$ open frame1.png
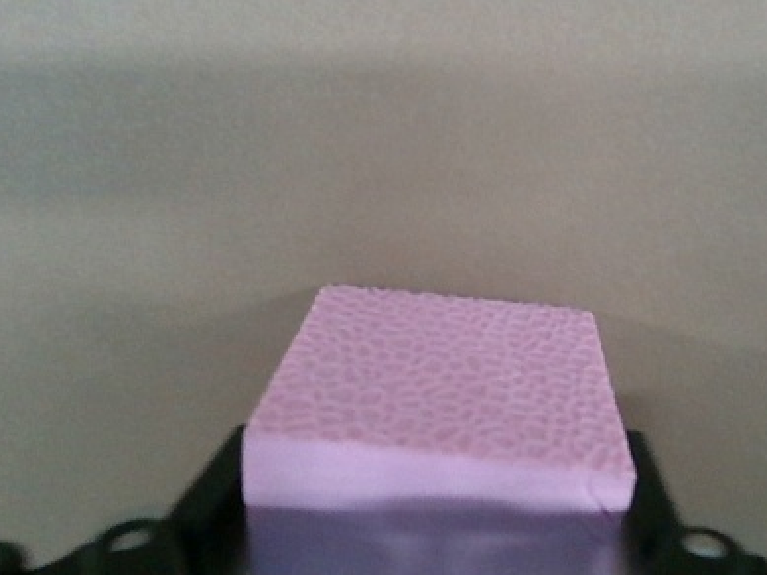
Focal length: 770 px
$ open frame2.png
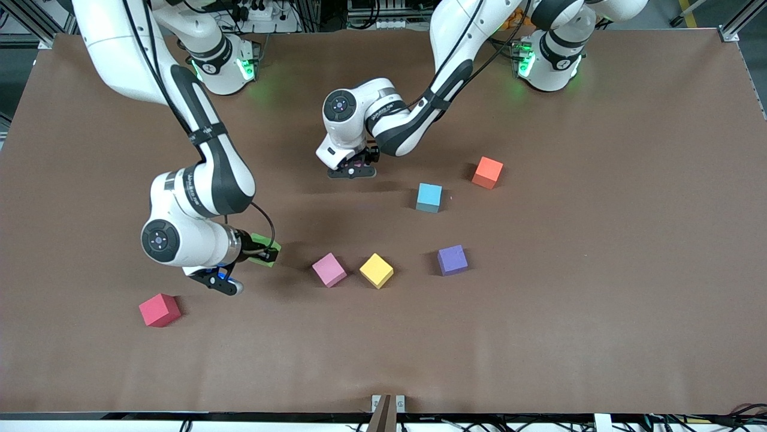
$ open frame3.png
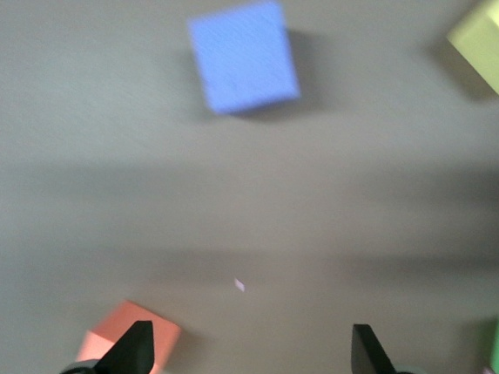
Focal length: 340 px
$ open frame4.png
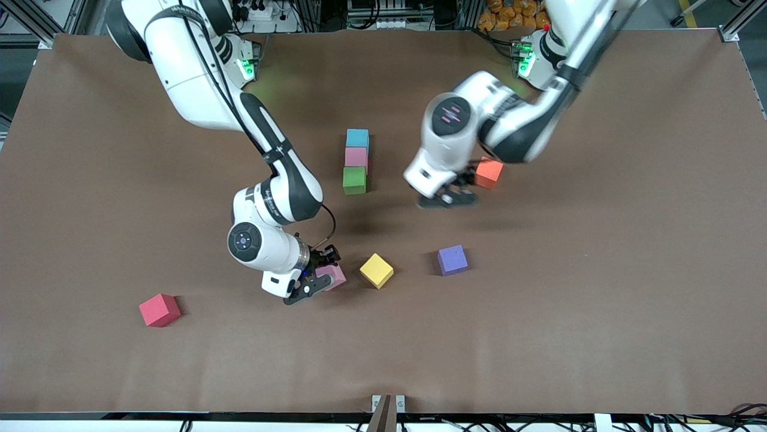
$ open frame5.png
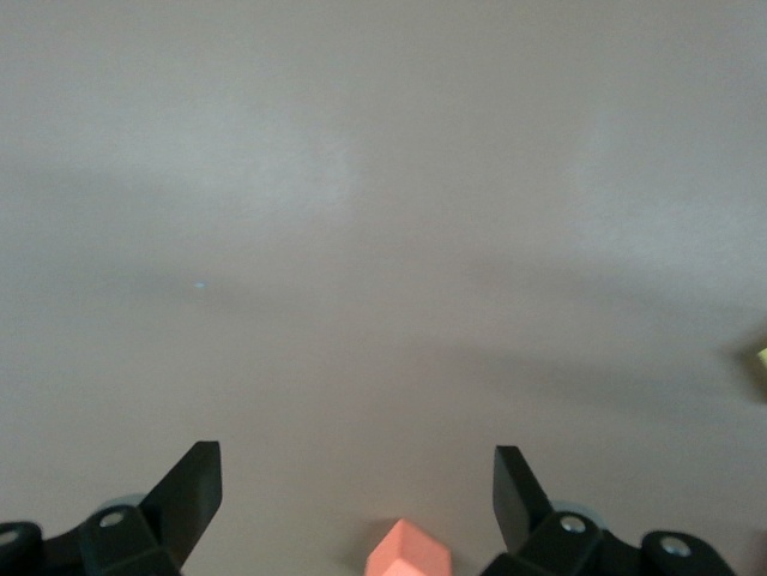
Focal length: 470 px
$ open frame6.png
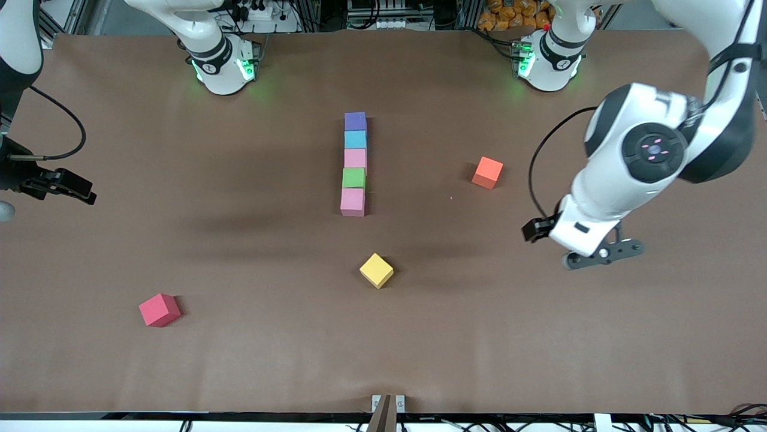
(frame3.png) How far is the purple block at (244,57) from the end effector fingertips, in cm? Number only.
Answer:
17.7
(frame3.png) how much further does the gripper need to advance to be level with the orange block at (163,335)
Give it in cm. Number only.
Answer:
14.9
